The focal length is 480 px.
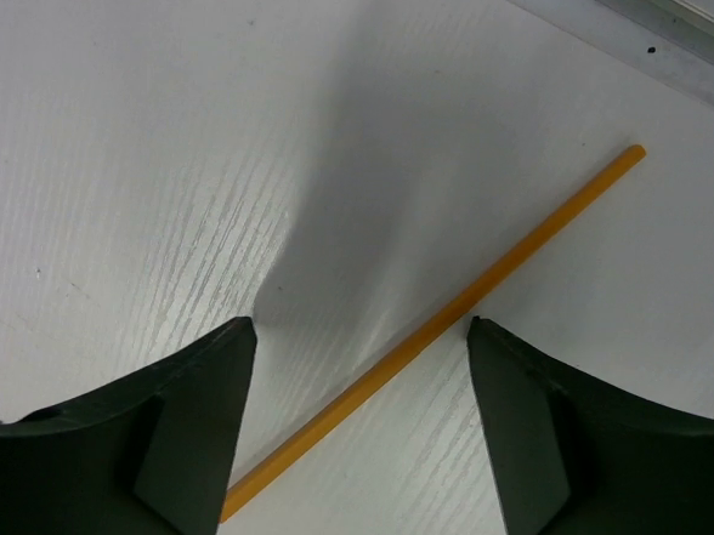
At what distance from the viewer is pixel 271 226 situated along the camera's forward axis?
0.475 ft

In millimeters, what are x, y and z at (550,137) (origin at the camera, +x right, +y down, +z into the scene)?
(53, -36, 130)

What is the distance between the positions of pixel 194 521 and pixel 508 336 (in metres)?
0.08

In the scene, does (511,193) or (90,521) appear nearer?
(90,521)

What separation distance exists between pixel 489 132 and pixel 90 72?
4.51 inches

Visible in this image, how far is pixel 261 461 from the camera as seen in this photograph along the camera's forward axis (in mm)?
173

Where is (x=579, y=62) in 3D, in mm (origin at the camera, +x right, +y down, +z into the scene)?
(59, -54, 124)

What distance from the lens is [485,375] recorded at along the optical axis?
13.1cm

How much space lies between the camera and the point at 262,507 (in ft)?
0.59

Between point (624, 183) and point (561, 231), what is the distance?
0.02 metres

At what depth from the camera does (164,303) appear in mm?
156

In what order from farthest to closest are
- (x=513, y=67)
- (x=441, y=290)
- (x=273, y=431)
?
(x=273, y=431), (x=441, y=290), (x=513, y=67)

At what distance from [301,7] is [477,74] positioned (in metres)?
0.05

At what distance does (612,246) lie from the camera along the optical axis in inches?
5.45

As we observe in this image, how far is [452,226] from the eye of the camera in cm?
14.0

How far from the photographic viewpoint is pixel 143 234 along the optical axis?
14.9cm

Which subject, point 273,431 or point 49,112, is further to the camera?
point 273,431

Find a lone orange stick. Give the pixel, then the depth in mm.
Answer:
(460, 301), 147 mm
